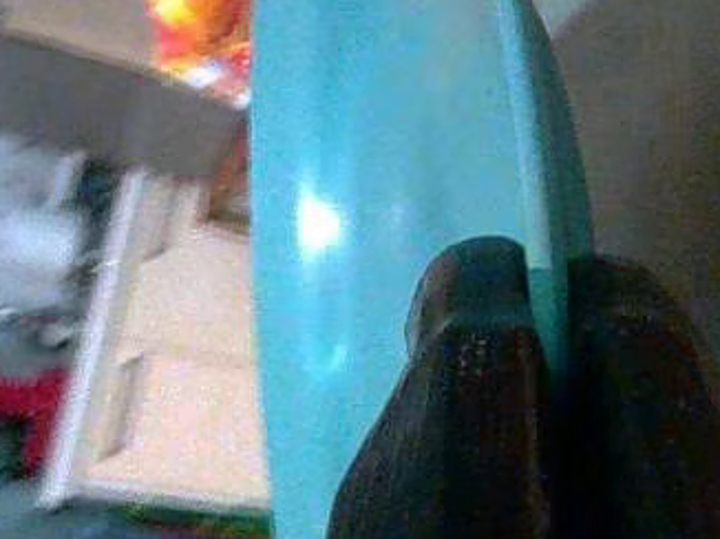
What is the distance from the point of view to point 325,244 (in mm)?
248

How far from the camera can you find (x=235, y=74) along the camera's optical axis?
11.49 inches

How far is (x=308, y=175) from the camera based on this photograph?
24.8 centimetres

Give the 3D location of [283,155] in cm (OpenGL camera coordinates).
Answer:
(-2.1, 3.2, -25.2)

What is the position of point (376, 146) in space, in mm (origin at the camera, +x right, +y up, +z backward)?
(4, 31, -223)

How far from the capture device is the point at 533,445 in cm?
6.6

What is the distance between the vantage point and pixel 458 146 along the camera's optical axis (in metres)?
0.183

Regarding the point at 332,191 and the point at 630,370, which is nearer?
the point at 630,370

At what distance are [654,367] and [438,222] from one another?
13.0cm

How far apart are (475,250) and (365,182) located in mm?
140

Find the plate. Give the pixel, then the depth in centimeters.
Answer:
(369,138), 22.4 centimeters

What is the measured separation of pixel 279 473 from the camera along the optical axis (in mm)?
253

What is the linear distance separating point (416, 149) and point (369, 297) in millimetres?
45

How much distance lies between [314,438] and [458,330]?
0.173 meters

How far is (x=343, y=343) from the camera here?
0.243m

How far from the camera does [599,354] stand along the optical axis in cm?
7.3
